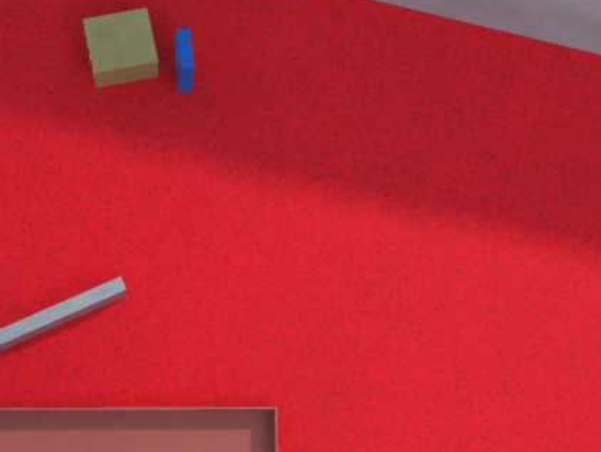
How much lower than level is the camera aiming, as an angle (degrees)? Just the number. 75
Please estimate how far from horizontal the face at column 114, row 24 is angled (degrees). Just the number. 0
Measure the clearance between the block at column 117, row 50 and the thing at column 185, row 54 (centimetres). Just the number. 1.4
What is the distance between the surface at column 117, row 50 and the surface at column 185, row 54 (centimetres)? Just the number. 5.2
